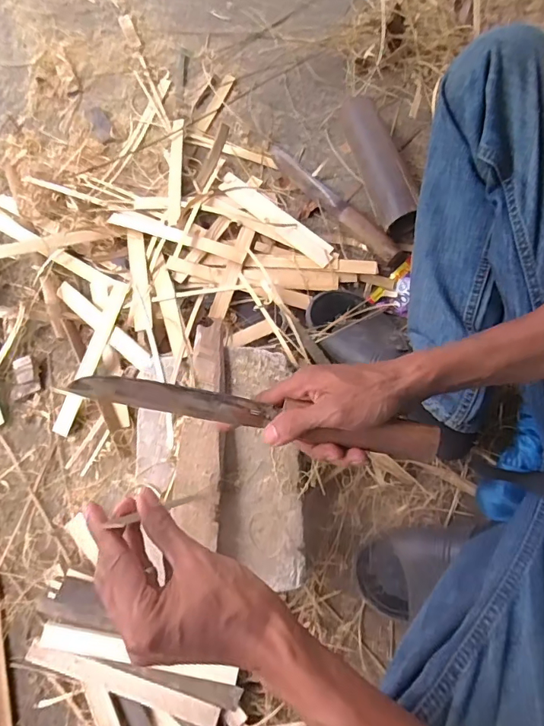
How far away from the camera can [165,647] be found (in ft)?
1.032

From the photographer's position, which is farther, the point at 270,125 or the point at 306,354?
the point at 270,125

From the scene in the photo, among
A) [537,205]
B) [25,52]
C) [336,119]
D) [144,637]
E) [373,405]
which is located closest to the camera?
[144,637]

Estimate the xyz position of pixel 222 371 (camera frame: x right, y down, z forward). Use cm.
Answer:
(-5.6, 0.6, 59.1)

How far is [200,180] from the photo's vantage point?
2.470 feet

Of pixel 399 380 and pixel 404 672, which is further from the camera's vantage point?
pixel 404 672

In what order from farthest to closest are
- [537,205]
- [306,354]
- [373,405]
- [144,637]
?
[306,354] > [537,205] > [373,405] > [144,637]

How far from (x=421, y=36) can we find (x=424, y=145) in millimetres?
188

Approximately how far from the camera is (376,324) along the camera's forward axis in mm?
661

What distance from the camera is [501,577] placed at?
1.279 feet

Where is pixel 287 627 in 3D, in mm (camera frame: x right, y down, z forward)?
(14, 171, 325)

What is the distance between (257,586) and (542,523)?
0.257 meters

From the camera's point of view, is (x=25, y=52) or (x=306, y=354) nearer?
(x=306, y=354)

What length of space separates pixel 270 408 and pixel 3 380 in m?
0.496

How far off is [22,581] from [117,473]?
165mm

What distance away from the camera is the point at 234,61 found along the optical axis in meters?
0.829

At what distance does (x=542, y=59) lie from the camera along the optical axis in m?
0.355

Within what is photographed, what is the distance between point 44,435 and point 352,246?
0.532m

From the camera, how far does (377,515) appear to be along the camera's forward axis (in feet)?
2.061

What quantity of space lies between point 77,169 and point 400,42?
0.609m

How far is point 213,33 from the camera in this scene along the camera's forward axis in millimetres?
837

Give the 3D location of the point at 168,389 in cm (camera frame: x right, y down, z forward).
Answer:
(-8.3, 1.8, 40.6)

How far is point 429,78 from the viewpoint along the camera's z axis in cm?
76.7
